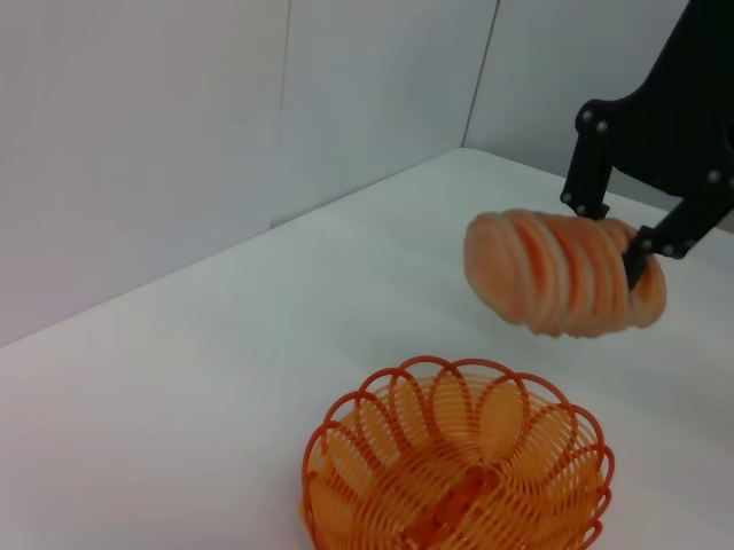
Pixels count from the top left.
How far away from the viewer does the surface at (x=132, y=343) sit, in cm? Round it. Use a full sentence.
The surface at (x=132, y=343) sits 45 centimetres from the camera.
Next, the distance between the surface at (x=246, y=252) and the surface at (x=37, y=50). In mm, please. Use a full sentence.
The estimated distance from the surface at (x=37, y=50) to the surface at (x=246, y=252) is 237 millimetres.
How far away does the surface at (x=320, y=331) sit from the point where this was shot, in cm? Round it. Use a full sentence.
In this image, the depth of the surface at (x=320, y=331) is roughly 49 centimetres.
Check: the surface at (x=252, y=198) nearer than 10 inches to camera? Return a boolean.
False
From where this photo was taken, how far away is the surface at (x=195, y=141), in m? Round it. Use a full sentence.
The estimated depth of the surface at (x=195, y=141) from the camera is 0.49 metres.
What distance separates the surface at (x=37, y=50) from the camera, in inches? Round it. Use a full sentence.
The surface at (x=37, y=50) has a depth from the camera of 14 inches.
